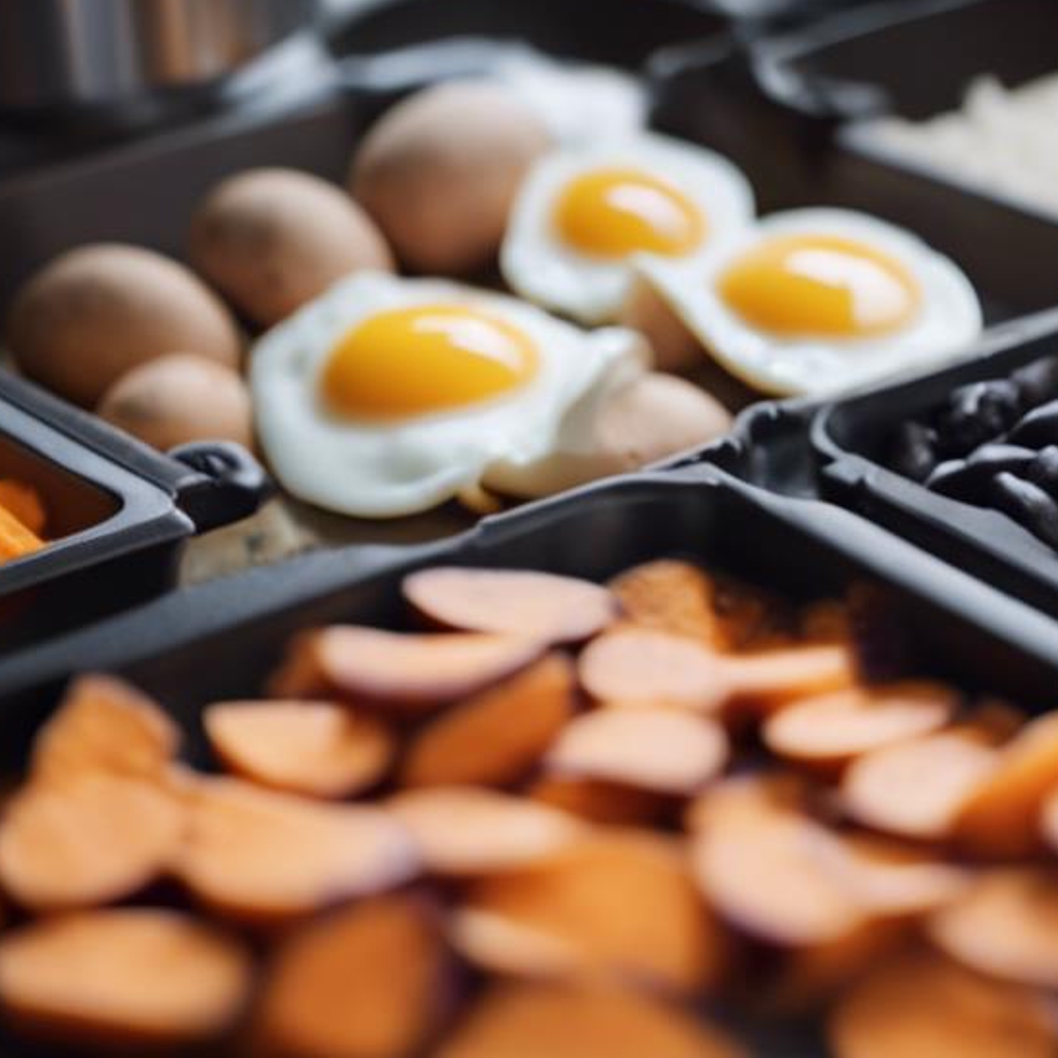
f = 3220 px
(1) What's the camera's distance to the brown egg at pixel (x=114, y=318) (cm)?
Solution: 72.0
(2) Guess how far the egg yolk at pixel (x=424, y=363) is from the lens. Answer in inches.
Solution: 27.0
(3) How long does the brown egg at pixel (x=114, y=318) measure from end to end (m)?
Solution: 0.050
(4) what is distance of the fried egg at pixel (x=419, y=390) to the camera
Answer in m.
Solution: 0.686
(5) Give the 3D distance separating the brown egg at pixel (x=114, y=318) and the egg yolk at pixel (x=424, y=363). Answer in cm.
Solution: 8.1
